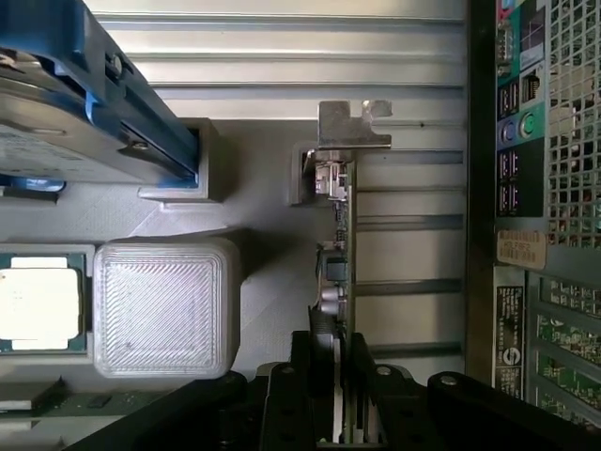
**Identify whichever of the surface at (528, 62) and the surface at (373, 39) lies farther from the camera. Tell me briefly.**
The surface at (373, 39).

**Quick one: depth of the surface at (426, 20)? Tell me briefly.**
About 22.2 centimeters.

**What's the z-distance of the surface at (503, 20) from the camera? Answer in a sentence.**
I'd say 19.7 centimeters.

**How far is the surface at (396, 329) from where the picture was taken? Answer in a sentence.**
That's 22.4 centimeters.

